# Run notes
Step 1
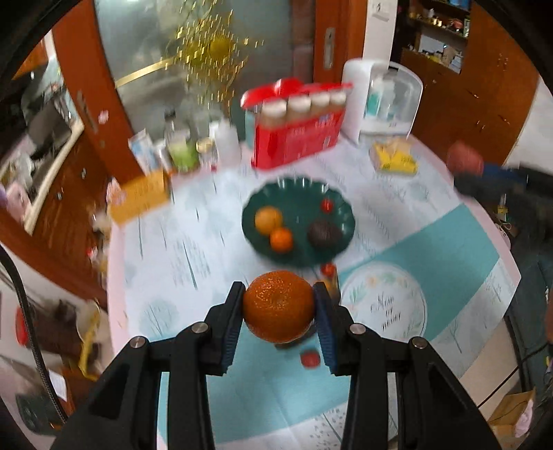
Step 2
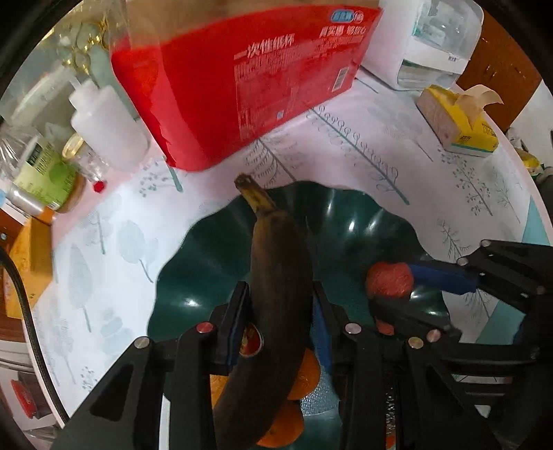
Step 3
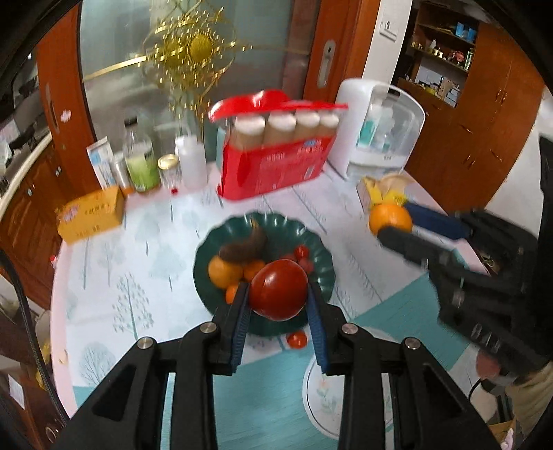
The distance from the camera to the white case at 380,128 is 518 millimetres.
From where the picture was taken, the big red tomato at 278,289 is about 112 millimetres away.
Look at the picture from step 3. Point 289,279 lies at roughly 116 millimetres from the camera.
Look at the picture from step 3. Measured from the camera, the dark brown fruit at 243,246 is 311 millimetres away.
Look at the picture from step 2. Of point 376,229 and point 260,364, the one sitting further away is point 376,229.
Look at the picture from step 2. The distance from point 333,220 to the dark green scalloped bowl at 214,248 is 96 millimetres.
